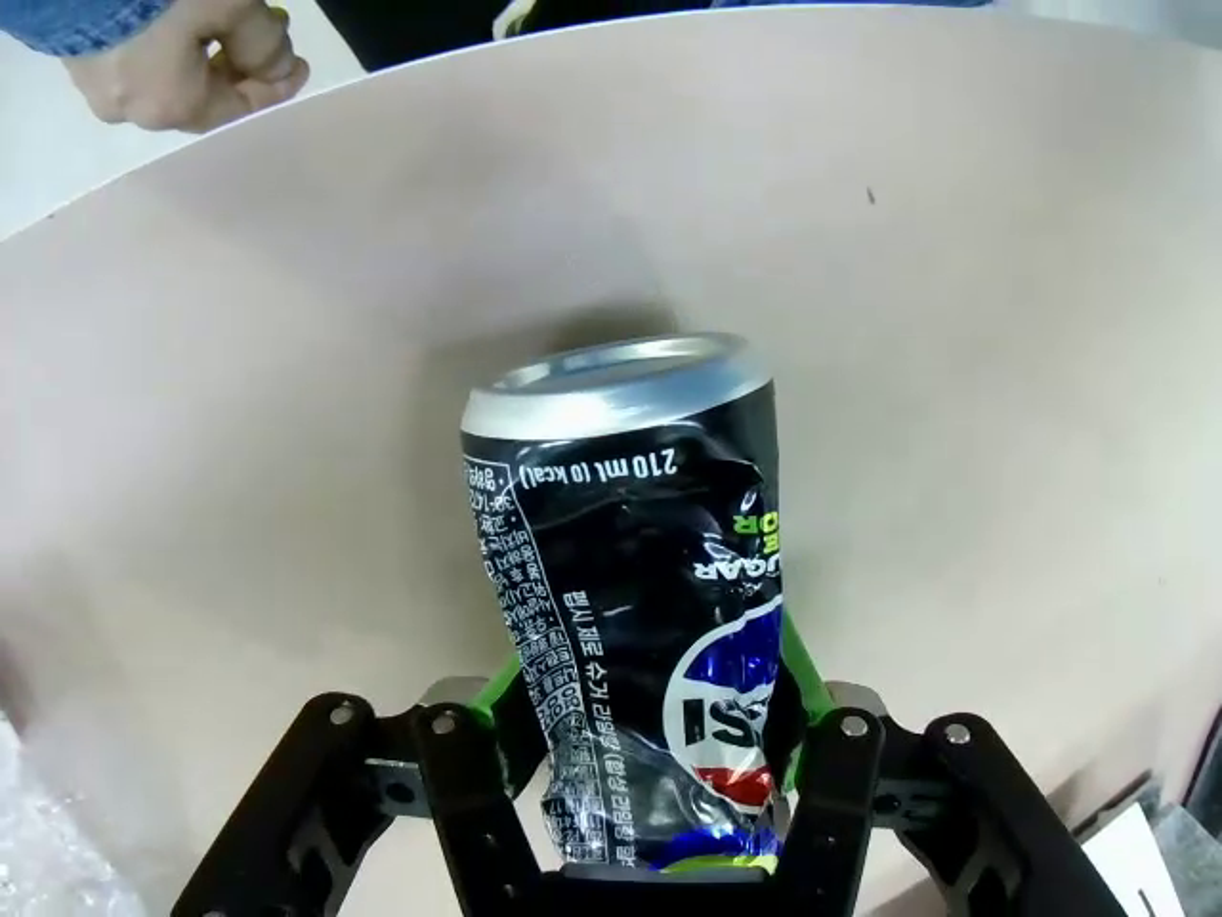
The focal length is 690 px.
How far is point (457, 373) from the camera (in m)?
0.130
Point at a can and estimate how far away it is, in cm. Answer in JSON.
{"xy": [621, 459], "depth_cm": 9.6}
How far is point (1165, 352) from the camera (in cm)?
17.7
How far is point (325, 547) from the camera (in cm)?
13.3
